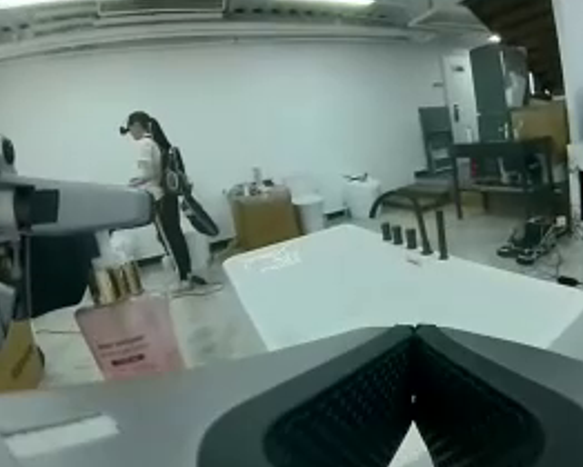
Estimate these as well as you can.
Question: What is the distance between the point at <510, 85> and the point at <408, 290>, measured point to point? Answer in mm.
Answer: Somewhere around 3173mm.

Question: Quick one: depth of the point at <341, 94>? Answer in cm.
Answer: The camera is 424.2cm from the point at <341, 94>.

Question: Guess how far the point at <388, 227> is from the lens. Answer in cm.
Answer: Maybe 152.1cm.

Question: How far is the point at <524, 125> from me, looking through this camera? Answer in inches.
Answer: It's 100.0in away.

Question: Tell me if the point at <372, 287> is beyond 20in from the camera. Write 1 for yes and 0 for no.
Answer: 1

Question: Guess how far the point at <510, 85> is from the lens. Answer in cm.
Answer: That's 284.2cm.

